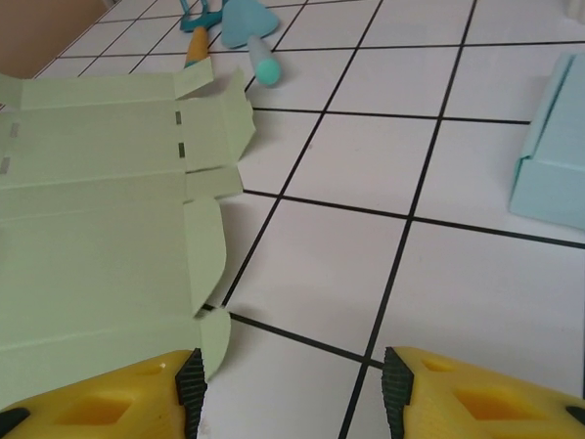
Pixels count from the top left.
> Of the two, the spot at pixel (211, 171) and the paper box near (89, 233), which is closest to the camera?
The paper box near (89, 233)
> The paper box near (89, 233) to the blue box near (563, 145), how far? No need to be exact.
About 31 centimeters
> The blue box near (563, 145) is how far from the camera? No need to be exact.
About 21 centimeters
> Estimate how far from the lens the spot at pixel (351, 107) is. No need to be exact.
About 34 centimeters
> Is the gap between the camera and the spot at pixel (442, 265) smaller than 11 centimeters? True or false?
False
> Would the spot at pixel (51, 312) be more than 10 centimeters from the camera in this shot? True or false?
True
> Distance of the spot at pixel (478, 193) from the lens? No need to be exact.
About 26 centimeters
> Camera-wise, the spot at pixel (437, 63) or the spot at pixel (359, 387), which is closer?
The spot at pixel (359, 387)
